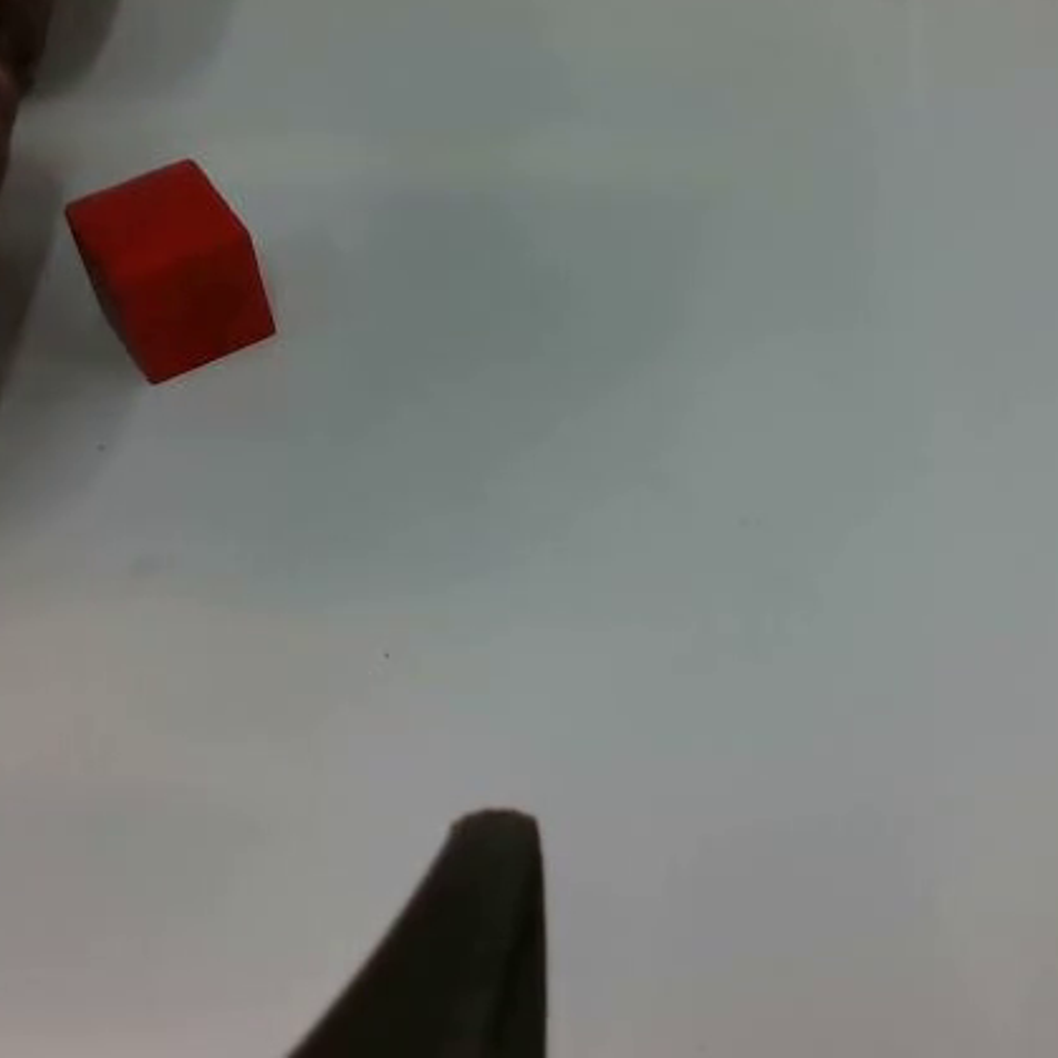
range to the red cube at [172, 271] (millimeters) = 515
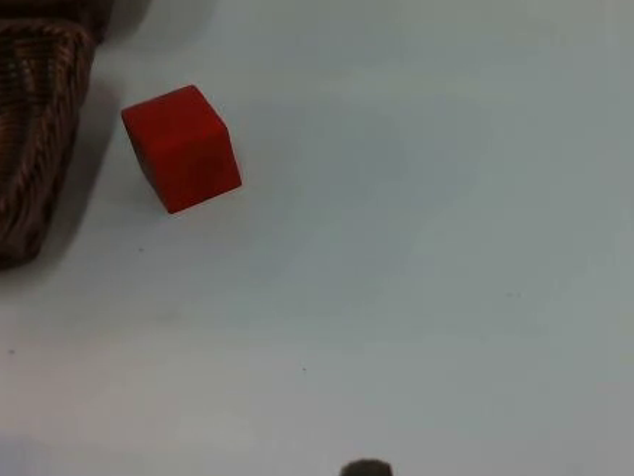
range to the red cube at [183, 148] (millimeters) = 515
